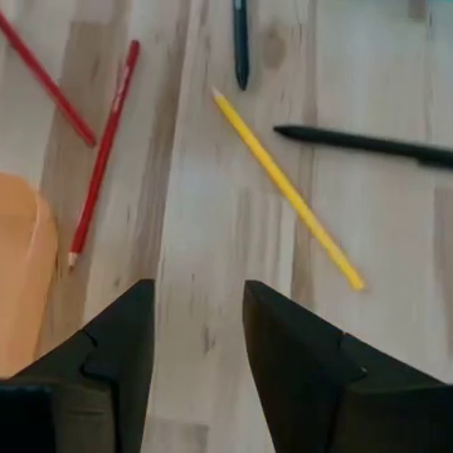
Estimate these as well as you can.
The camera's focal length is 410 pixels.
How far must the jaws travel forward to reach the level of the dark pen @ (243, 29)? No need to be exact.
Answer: Approximately 23 centimetres
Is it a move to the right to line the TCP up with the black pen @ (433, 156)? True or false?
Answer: True
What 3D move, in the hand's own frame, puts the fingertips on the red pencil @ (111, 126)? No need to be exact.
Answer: 5 centimetres left, then 3 centimetres up, then 20 centimetres forward
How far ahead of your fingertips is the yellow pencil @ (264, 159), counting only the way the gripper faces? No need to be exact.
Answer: Approximately 18 centimetres
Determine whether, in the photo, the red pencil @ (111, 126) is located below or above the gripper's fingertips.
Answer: Above
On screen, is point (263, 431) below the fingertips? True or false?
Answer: True
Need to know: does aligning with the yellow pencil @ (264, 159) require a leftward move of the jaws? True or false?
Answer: False
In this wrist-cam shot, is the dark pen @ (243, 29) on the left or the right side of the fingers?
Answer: Right
